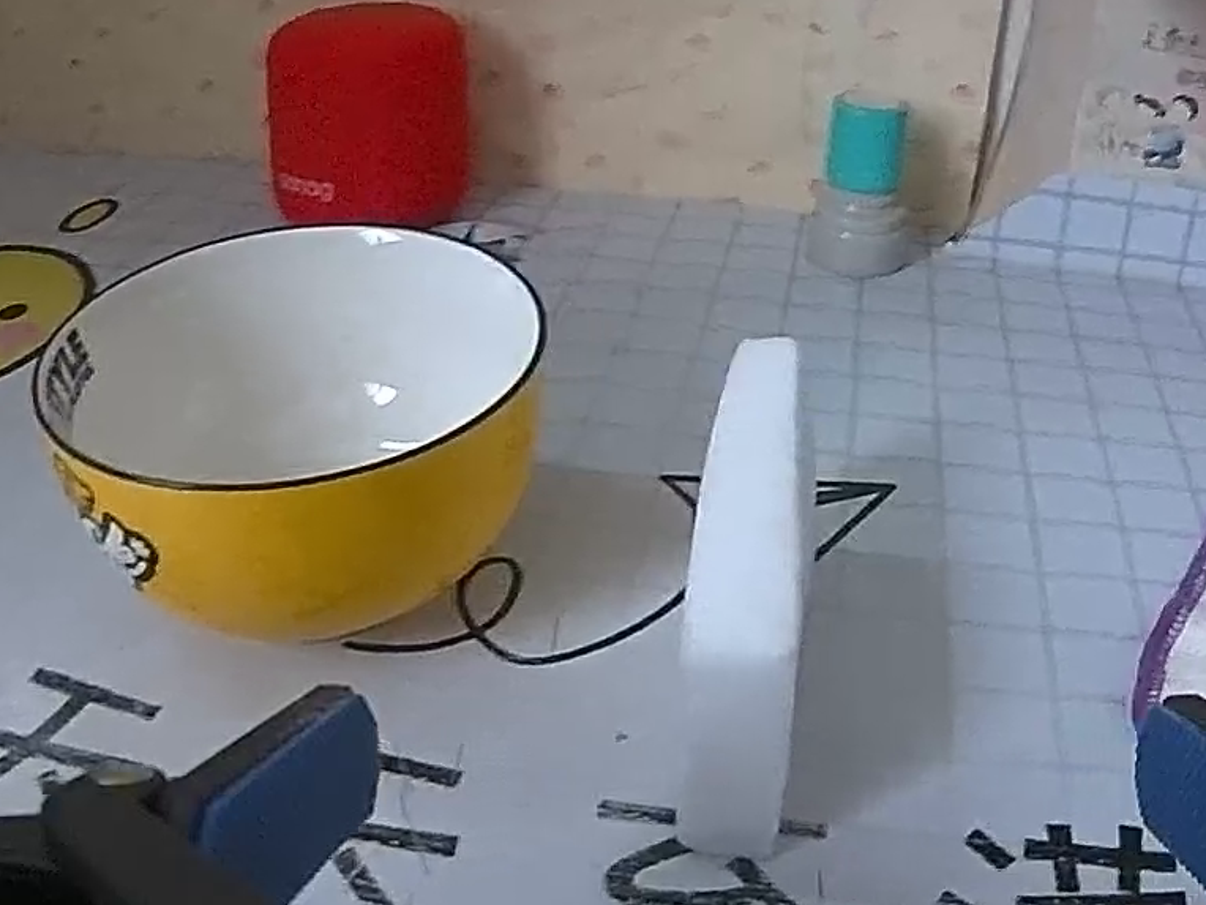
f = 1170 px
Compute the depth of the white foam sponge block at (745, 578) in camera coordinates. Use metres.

About 0.190 metres.

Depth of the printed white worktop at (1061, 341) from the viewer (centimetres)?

About 38.5 centimetres.

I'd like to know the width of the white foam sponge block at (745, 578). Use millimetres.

About 20 millimetres.

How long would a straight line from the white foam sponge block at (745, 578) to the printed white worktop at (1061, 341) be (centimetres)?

About 22.7 centimetres.

